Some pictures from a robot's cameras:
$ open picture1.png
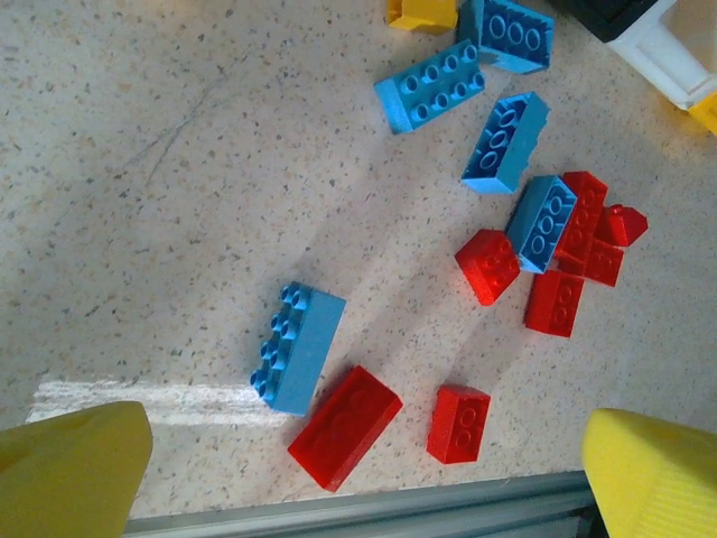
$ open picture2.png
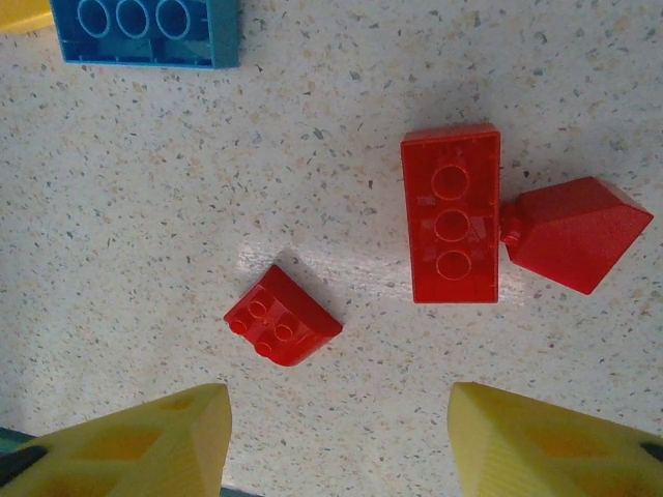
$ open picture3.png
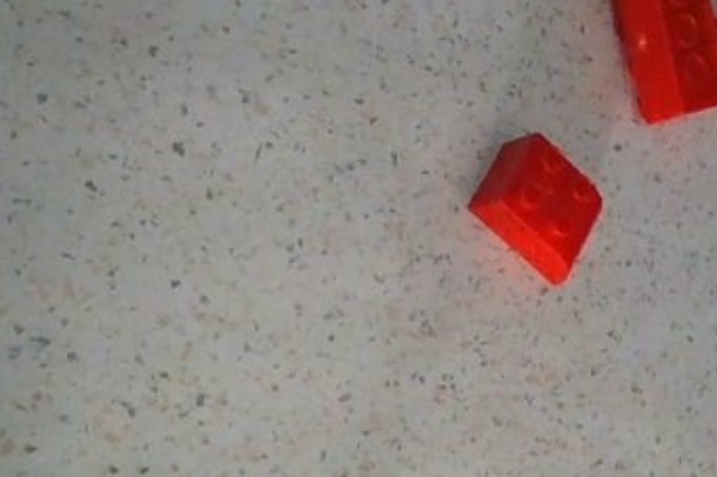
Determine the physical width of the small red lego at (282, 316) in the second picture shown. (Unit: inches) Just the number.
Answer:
1.7
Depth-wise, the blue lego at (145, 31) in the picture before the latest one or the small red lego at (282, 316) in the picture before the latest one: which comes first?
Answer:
blue lego
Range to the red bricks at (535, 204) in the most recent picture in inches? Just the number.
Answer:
11.0
